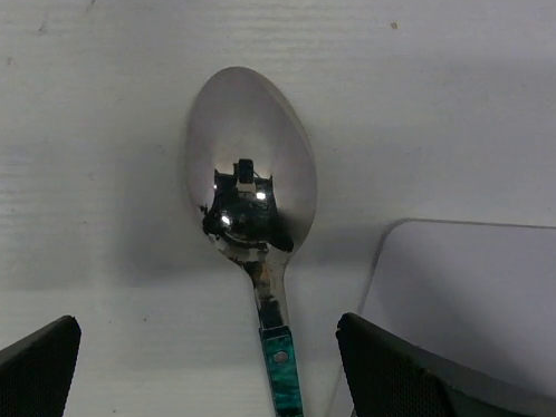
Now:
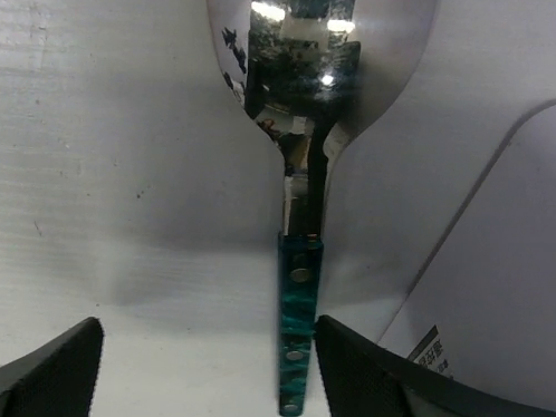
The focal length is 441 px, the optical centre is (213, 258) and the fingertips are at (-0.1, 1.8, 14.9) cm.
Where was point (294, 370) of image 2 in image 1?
out of view
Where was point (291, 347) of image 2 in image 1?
out of view
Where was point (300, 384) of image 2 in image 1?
out of view
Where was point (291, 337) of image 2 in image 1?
[286, 411]
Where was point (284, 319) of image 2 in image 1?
[276, 396]
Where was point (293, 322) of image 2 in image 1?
[284, 398]
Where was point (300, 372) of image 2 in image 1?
out of view
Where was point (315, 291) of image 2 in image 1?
[294, 368]
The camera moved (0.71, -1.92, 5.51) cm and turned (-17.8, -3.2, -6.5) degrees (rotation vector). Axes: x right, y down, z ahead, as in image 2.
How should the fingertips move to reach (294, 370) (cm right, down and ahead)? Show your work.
In image 1: out of view, so can't triangulate
Estimated depth ≈ 17.0 cm
Right of the camera = (x - centre x) · depth / focal length = (294 - 213) · 17.0 / 441 = 3.1 cm
Down from the camera = (y - centre y) · depth / focal length = (370 - 258) · 17.0 / 441 = 4.3 cm
From the fingertips = (right, down, depth) - fingertips = (3.1, 4.3, 17.0) - (-0.1, 1.8, 14.9) = (3.2, 2.5, 2.1) cm
Is that point where the fingertips would close? no
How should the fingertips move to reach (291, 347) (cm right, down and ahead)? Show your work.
In image 1: out of view, so can't triangulate
Estimated depth ≈ 15.7 cm
Right of the camera = (x - centre x) · depth / focal length = (291 - 213) · 15.7 / 441 = 2.8 cm
Down from the camera = (y - centre y) · depth / focal length = (347 - 258) · 15.7 / 441 = 3.2 cm
From the fingertips = (right, down, depth) - fingertips = (2.8, 3.2, 15.7) - (-0.1, 1.8, 14.9) = (2.9, 1.4, 0.8) cm
Is that point where the fingertips would close? maybe
